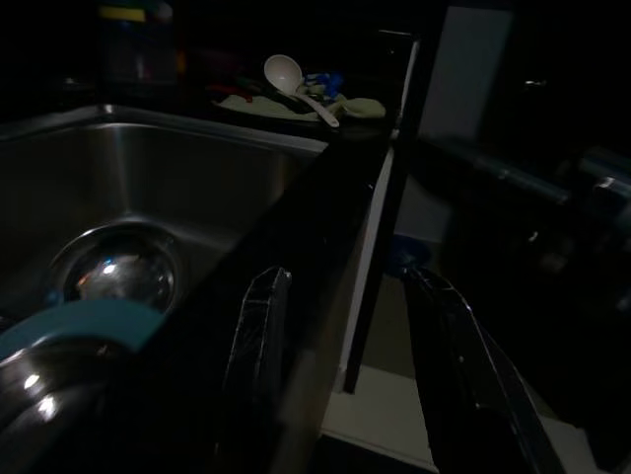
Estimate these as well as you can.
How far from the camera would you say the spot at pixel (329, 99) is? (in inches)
28.8
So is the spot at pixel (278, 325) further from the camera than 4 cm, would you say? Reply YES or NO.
YES
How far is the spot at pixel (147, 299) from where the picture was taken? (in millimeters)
497
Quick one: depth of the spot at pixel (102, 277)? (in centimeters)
50.4
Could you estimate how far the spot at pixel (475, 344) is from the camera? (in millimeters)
75
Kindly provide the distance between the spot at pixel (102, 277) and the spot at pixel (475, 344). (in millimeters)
524
